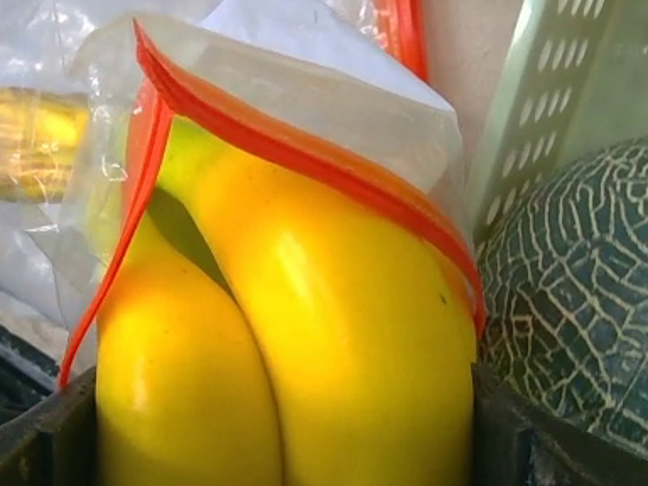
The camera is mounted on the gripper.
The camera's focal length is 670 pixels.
<question>Along the line the hand is pointing, how far ahead of the fingertips does the zipper at (171,90) lie?</question>
<answer>About 0.7 inches</answer>
<question>How far in front of the end effector tip, along its axis, is the pale green basket at (621,36)?</question>
<answer>About 5.0 inches</answer>
<question>Which way should the end effector shift to line up with the zipper at (171,90), left or right?</question>
<answer>Left</answer>
<question>How far does the pale green basket at (621,36) sit to either side of the jaws?</question>
<answer>Right by 4.4 inches</answer>
